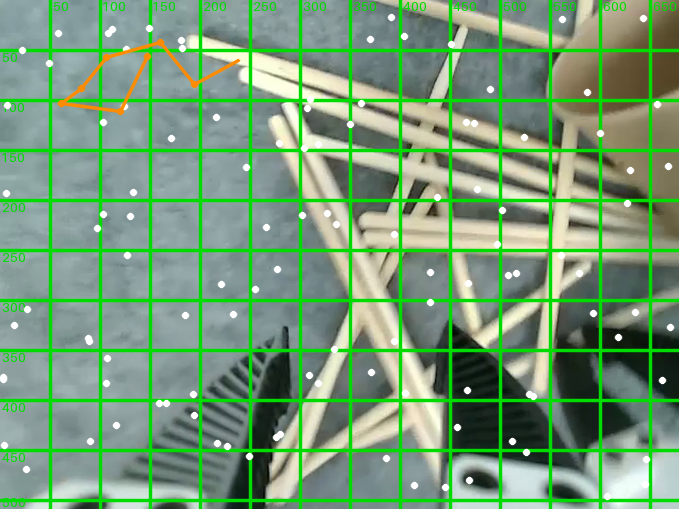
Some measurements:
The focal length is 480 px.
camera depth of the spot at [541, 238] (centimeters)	19.2
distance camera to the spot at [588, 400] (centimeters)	17.4
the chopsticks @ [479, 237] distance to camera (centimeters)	19.0
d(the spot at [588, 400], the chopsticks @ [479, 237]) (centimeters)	7.0
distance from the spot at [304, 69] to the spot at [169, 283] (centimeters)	9.4
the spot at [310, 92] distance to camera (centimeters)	17.3
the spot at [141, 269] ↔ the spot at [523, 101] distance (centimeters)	15.7
